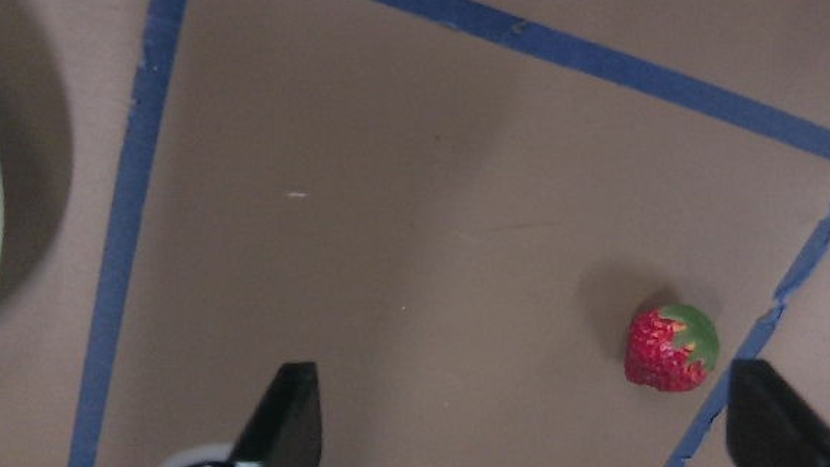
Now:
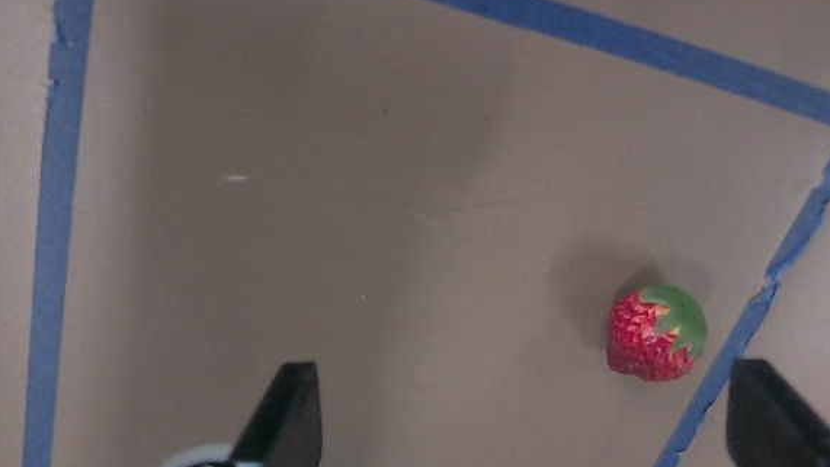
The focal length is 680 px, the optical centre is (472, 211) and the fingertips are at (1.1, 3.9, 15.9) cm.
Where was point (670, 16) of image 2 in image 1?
[701, 62]
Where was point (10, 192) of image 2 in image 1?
[85, 202]
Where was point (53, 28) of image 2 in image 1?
[140, 53]
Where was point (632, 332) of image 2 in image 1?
[651, 345]
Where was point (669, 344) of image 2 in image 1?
[684, 357]
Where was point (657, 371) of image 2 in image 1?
[672, 382]
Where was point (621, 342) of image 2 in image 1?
[640, 354]
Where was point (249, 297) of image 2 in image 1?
[297, 305]
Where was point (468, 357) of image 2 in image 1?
[495, 364]
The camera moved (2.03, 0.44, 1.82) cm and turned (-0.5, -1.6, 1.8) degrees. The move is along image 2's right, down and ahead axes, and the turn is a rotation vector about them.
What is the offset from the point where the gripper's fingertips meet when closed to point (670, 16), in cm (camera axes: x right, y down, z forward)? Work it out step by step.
Same point in image 1: (701, 62)
Lens distortion: small
With the camera's turn undone = (701, 62) rotated by (0.5, 1.6, -1.8) degrees = (718, 47)
Shift in x = 718 - 670 = 48 px
Pixels from centre = 718 - 472 = 246 px
Depth = (focal length × move right - pixels from centre × move ahead) / shift = (680 × 2.03 - 246 × 1.82) / 48 = (1380.4 - 447.72) / 48 = 932.68 / 48 = 19.4 cm
Right of the camera = (x - centre x) × depth / focal length = (670 - 472) × 19.4 / 680 = 5.6 cm
Down from the camera = (y - centre y) × depth / focal length = (16 - 211) × 19.4 / 680 = -5.6 cm
From the fingertips = (right, down, depth) - fingertips = (5.6, -5.6, 19.4) - (1.1, 3.9, 15.9) = (4.5, -9.5, 3.5) cm
If I closed now, would that point be between the fingertips? no
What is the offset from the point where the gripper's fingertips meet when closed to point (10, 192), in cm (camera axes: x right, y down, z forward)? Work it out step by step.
Same point in image 1: (85, 202)
Lens distortion: small
With the camera's turn undone = (85, 202) rotated by (0.5, 1.6, -1.8) degrees = (110, 208)
Shift in x = 110 - 10 = 100 px
Pixels from centre = 110 - 472 = -362 px
Depth = (focal length × move right - pixels from centre × move ahead) / shift = (680 × 2.03 - (-362) × 1.82) / 100 = (1380.4 - (-658.84)) / 100 = 2039.24 / 100 = 20.4 cm
Right of the camera = (x - centre x) × depth / focal length = (10 - 472) × 20.4 / 680 = -13.9 cm
Down from the camera = (y - centre y) × depth / focal length = (192 - 211) × 20.4 / 680 = -0.6 cm
From the fingertips = (right, down, depth) - fingertips = (-13.9, -0.6, 20.4) - (1.1, 3.9, 15.9) = (-15.0, -4.5, 4.5) cm
If I closed now, would that point be between the fingertips? no
